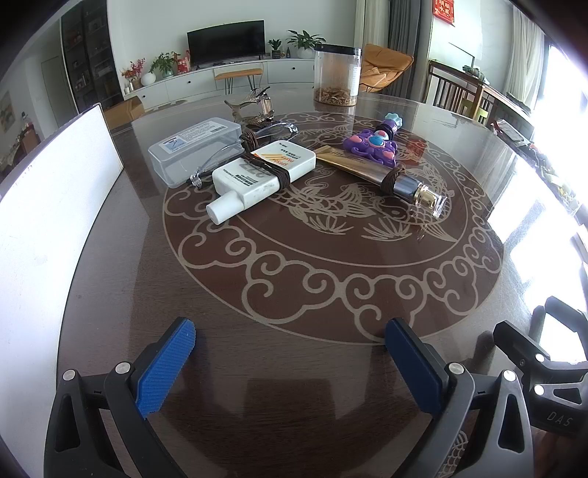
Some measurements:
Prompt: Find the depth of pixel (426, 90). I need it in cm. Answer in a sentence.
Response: Seen from the camera, pixel (426, 90) lies at a depth of 161.3 centimetres.

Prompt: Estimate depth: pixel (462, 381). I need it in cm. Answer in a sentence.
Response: Relative to the camera, pixel (462, 381) sits at a depth of 5.2 centimetres.

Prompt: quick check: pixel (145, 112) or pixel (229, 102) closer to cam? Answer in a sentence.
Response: The nearer to the camera, of pixel (145, 112) and pixel (229, 102), is pixel (229, 102).

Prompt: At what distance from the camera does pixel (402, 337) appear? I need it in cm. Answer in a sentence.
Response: Along the camera's viewing axis, pixel (402, 337) is 8.9 centimetres out.

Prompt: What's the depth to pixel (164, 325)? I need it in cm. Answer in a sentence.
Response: The camera is separated from pixel (164, 325) by 11.7 centimetres.

